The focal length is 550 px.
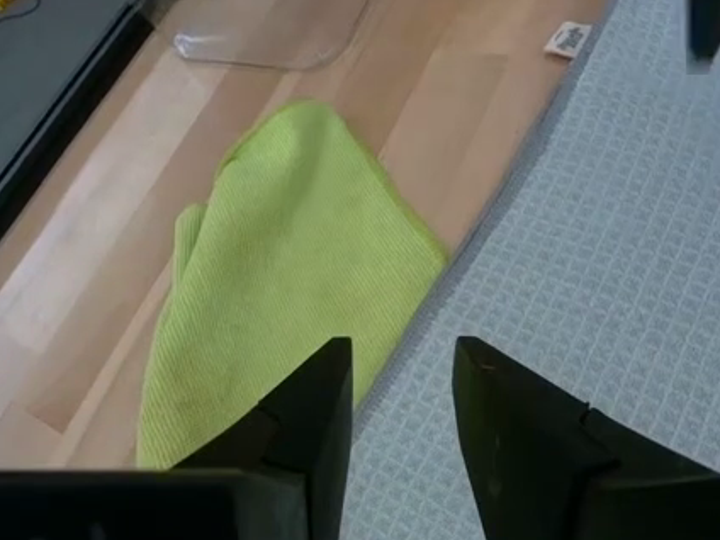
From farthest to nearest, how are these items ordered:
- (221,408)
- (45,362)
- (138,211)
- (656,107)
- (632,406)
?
(138,211)
(45,362)
(656,107)
(221,408)
(632,406)

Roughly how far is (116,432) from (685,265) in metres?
0.281

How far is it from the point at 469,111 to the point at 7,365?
30.7 cm

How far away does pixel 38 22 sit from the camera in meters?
2.345

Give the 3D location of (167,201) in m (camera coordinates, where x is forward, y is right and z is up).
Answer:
(0.343, -0.121, 0.043)

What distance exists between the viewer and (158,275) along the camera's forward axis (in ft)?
1.040

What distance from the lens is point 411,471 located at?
22.8 centimetres

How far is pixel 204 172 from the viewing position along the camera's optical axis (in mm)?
345

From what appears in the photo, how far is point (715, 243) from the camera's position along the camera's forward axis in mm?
236

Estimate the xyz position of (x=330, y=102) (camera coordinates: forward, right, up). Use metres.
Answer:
(0.341, -0.019, 0.103)

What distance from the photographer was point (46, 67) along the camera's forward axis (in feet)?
7.082

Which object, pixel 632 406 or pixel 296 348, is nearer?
pixel 632 406

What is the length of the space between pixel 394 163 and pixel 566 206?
0.309ft

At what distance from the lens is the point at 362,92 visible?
1.105ft

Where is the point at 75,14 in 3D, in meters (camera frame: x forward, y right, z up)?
(2.276, -1.194, 1.071)

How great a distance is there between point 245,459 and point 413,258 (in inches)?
8.60

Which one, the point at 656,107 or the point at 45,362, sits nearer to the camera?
the point at 656,107

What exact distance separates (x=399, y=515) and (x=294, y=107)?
0.227 m

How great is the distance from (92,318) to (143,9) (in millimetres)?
259

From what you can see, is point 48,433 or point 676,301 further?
point 48,433

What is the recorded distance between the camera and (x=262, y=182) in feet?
0.983

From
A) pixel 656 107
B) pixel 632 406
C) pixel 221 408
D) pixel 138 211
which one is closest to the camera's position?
pixel 632 406

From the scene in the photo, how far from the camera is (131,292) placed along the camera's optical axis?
1.040 ft
